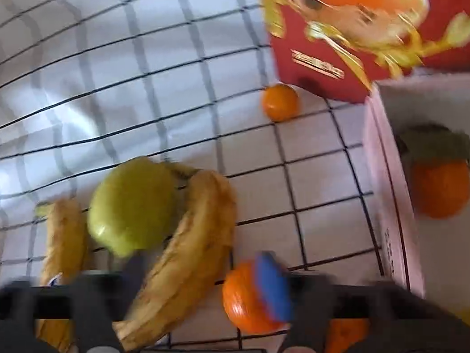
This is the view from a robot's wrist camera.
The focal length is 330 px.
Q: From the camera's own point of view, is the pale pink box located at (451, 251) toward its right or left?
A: Right.
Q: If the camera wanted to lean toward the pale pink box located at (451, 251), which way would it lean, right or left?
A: Right.
